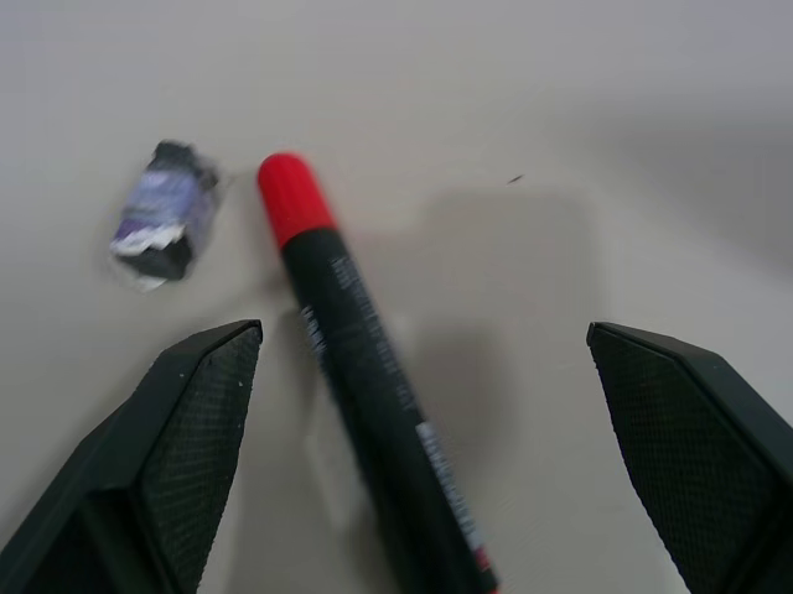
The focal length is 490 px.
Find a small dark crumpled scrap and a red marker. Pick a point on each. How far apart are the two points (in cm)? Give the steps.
Small dark crumpled scrap: at (167, 229), depth: about 11.7 cm
Red marker: at (366, 371), depth: about 10.4 cm
Difference in the image plane: about 5.9 cm
Depth difference = 11.7 - 10.4 = 1.3 cm
Distance = sqrt(difference in the image plane^2 + depth difference^2) = sqrt(5.9^2 + 1.3^2) = 6.0 cm
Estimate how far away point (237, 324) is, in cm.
9.4
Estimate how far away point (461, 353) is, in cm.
11.8
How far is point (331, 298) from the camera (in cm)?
11.1
